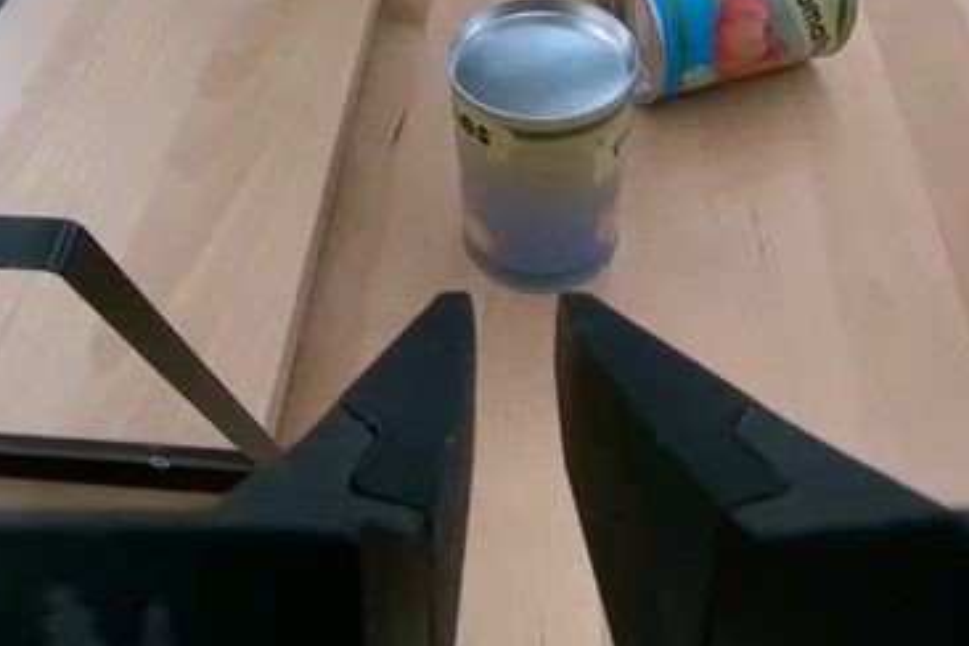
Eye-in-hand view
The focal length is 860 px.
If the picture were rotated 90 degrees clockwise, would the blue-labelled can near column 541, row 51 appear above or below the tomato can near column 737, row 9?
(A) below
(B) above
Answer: (B) above
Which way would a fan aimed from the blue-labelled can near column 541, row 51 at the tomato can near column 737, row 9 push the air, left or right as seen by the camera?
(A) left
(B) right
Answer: (B) right
